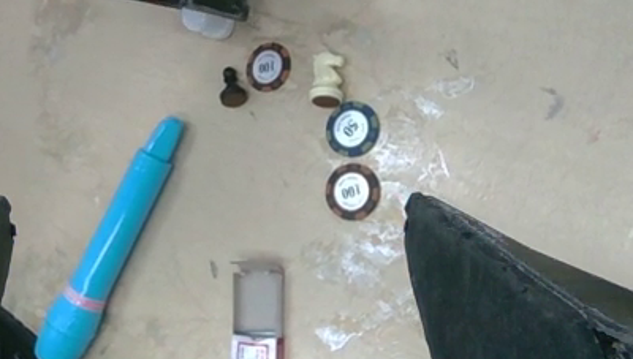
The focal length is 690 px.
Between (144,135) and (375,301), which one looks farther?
(144,135)

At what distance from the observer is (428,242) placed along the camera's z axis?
0.457 ft

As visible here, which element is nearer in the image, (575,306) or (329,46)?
(575,306)

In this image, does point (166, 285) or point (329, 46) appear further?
point (166, 285)

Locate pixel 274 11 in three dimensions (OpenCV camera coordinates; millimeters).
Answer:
(-35, -135, 545)

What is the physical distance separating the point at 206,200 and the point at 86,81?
194 mm

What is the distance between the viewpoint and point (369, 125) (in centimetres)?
49.2

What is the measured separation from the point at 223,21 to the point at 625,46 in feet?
0.95

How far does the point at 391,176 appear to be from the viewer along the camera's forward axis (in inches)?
19.02

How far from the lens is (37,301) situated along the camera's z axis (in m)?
0.63

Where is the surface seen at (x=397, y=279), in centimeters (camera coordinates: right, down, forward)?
(5.1, 6.5, 47.3)

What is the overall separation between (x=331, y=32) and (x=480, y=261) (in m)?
0.42

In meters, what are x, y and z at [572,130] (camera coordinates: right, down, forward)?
(0.149, -0.030, 0.434)

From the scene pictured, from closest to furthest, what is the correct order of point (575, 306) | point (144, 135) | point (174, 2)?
point (575, 306) < point (174, 2) < point (144, 135)

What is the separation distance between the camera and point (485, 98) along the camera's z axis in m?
0.46

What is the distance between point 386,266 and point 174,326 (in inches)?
7.36

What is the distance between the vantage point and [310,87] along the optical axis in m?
0.52

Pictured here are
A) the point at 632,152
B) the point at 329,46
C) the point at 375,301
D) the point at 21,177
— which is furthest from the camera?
the point at 21,177

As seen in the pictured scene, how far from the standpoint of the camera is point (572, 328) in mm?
87

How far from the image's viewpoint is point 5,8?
28.35 inches

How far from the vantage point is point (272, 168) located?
52.8 centimetres

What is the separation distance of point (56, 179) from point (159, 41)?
0.564ft

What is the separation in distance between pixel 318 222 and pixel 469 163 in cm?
11.3
